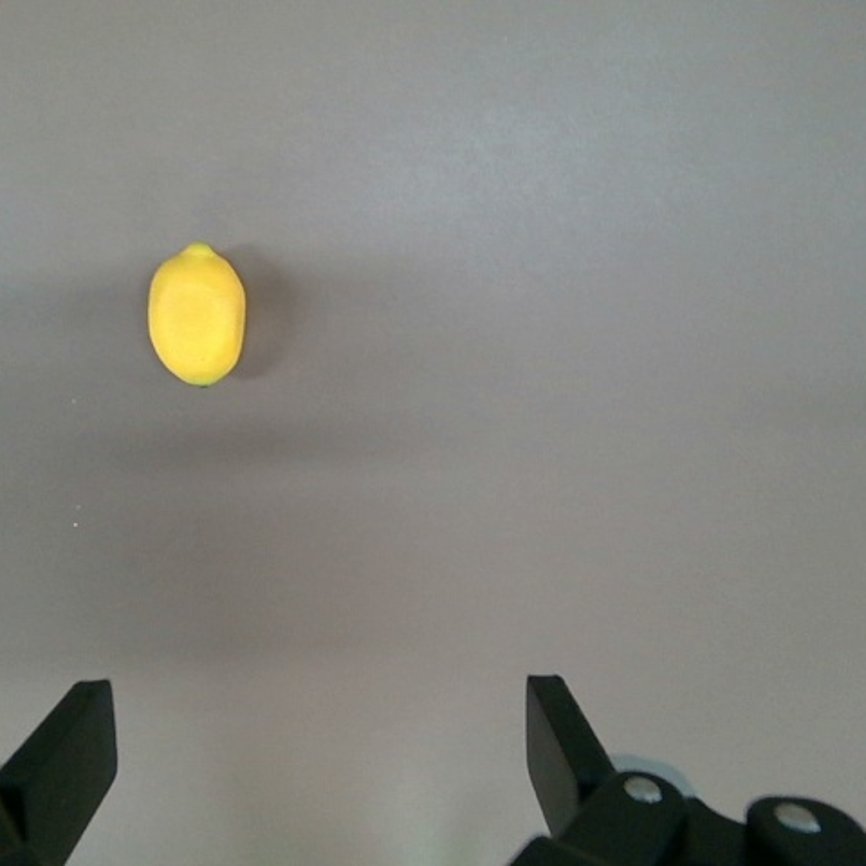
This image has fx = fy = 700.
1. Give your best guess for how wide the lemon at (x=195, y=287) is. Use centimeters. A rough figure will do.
6 centimeters, roughly.
